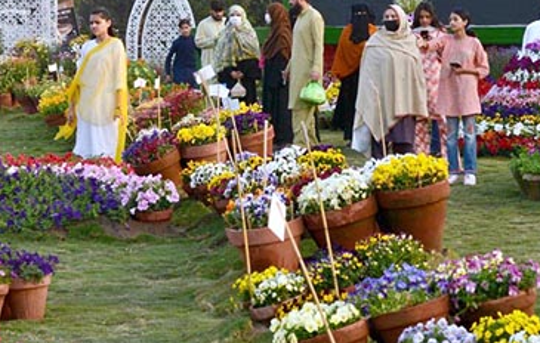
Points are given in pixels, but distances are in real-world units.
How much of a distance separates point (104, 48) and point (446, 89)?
117 inches

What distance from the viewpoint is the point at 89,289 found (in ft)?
33.6

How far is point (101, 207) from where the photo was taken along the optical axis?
496 inches

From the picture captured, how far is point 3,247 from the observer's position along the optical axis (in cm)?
943

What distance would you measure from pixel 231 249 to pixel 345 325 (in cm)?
418

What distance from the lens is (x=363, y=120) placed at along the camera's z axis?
12.9m

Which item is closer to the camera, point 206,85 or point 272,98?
point 206,85

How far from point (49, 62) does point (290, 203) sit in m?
17.3

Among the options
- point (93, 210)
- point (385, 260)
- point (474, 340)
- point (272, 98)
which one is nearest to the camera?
point (474, 340)

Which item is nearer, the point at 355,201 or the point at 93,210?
the point at 355,201

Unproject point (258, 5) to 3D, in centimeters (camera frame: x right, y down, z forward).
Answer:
(-29, -408, 3965)

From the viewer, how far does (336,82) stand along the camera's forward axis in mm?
22400

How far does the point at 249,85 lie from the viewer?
61.1 ft

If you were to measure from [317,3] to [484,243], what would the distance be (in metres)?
12.4

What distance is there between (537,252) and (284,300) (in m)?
3.35

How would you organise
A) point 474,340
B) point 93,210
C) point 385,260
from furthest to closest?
point 93,210 > point 385,260 > point 474,340

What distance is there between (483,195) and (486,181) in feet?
3.74

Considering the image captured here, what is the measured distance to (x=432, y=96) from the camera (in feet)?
46.3

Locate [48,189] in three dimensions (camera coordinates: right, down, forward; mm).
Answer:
(-1756, 148, 12788)

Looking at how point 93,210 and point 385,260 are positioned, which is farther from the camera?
point 93,210

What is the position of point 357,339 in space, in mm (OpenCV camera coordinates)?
(370, 713, 6960)

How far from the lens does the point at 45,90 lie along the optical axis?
23.5 metres

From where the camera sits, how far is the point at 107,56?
1398cm
